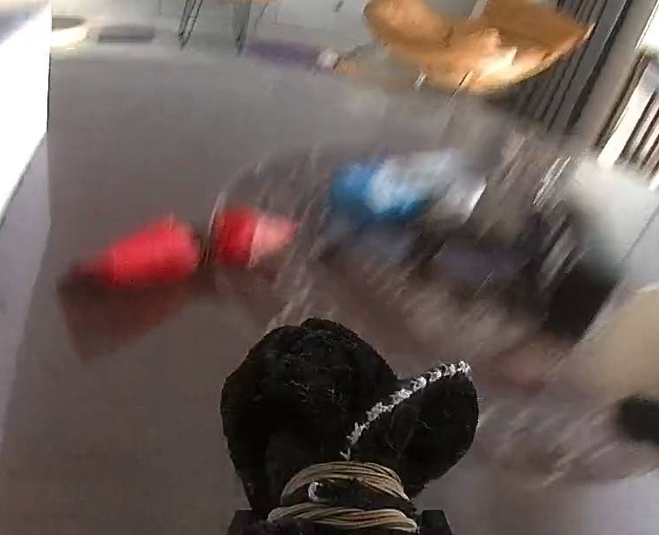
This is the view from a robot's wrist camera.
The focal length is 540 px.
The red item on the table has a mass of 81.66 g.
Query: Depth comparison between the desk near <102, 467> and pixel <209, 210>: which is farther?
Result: Pixel <209, 210>.
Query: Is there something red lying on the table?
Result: Yes, there is something red on the left side of the table.
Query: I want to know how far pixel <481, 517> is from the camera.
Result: 0.19 m.
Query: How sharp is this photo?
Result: Much of the scene is blurred, while the black gripper in front is fairly clear.
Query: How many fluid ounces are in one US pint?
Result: 16 fluid ounces
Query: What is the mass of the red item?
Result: 81.66 g
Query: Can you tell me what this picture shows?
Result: A black gripper bound with cord hovers over a shiny table with a red item and a blurry clear container holding blue, white and dark things, with a tan chair in the background.
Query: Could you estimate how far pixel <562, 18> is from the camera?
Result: 2.05 m.
